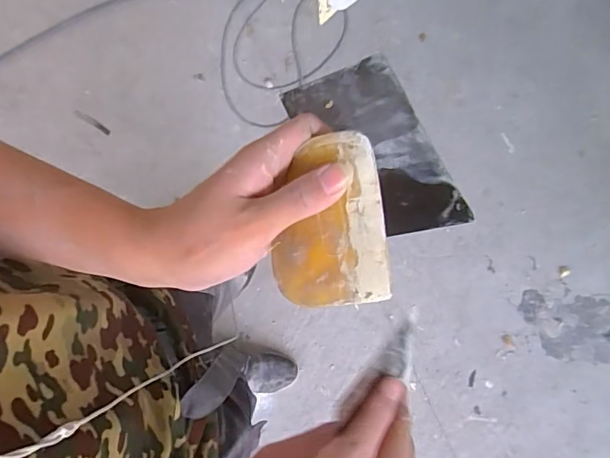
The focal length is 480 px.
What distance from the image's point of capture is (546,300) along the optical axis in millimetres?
1282

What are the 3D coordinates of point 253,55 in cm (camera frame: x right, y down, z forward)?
(-16.0, -53.6, 147.7)

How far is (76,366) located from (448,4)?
4.853 ft

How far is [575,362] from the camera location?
4.082ft

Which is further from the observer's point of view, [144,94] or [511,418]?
[144,94]

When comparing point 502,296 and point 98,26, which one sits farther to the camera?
point 98,26

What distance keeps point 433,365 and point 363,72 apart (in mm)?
1075

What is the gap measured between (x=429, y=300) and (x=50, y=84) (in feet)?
4.23

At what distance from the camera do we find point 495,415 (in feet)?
4.05

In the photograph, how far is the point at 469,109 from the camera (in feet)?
4.65

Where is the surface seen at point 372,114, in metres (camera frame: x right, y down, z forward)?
(0.043, -0.073, 0.305)

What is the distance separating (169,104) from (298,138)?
51.72 inches

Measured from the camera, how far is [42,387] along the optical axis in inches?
11.02

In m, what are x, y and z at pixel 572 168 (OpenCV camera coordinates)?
(0.755, -0.169, 1.349)

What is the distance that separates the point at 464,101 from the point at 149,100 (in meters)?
0.95

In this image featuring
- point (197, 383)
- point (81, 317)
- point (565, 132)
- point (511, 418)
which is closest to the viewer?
point (81, 317)

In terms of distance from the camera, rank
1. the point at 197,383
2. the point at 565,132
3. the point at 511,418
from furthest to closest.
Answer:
the point at 565,132, the point at 511,418, the point at 197,383

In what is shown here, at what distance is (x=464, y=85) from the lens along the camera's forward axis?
1425 mm

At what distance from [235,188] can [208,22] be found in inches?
53.52

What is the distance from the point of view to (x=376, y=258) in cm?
27.3

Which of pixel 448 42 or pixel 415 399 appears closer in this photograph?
pixel 415 399

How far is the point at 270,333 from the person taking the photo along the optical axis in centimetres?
129.4

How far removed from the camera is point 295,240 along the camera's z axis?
280 millimetres
